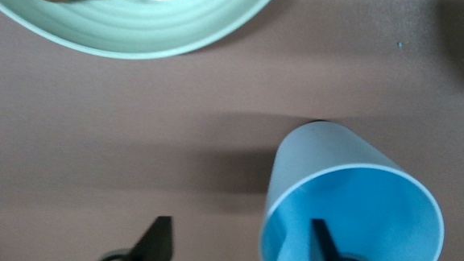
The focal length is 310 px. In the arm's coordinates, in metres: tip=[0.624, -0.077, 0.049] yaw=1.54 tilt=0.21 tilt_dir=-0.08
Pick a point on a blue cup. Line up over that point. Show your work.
Blue cup: pixel (364, 221)
Where the gripper would land: (246, 190)
Gap right in the picture ≈ 0.069 m
Gap up in the picture ≈ 0.002 m
Picture right, in the arm's axes = (cos(yaw), sin(yaw)) = (cos(1.54), sin(1.54)) = (0.031, 1.000)
Picture up, in the arm's axes = (-sin(yaw), cos(yaw)) = (-1.000, 0.031)
Move = gap right × picture right + gap up × picture up = 0.069 × (0.031, 1.000) + 0.002 × (-1.000, 0.031) = (0.000, 0.069) m
New position = tip + move = (0.624, -0.077) + (0.000, 0.069) = (0.624, -0.008) m
Length of the move = √(0.000² + 0.069²) = 0.069 m
Lined up to begin with (within 0.02 m)? 0.069 ≥ 0.02, so no
